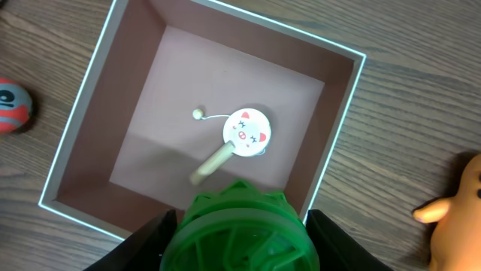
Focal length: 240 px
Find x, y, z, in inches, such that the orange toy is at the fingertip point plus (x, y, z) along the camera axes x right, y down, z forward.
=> (8.3, 1.6, 5.5)
